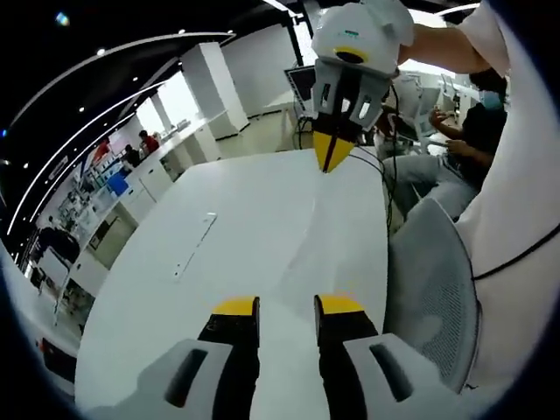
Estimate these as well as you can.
- When you look at this photo, can you tell me which of the two, pixel (x=381, y=282) or pixel (x=236, y=316), is positioned farther away from the camera that took it? Tell me briefly.
- As for pixel (x=381, y=282) and pixel (x=236, y=316), the farther away is pixel (x=381, y=282).
- When you look at this photo, can you tell me which of the two, pixel (x=416, y=213) or pixel (x=317, y=182), is positioned farther away from the camera that took it? Tell me briefly.
- As for pixel (x=416, y=213) and pixel (x=317, y=182), the farther away is pixel (x=317, y=182).
- When you look at this photo, can you tell me which of the two, pixel (x=384, y=122) or pixel (x=248, y=58), is positioned farther away from the camera that took it? Tell me briefly.
- As for pixel (x=384, y=122) and pixel (x=248, y=58), the farther away is pixel (x=248, y=58).
- Give the depth of pixel (x=377, y=72) relative to the camera. Tell me briefly.
- The camera is separated from pixel (x=377, y=72) by 11.9 cm.
- how far away is pixel (x=377, y=72) from pixel (x=381, y=282)
Tell me briefly.
- The actual distance between pixel (x=381, y=282) and pixel (x=377, y=72) is close to 37.8 cm.
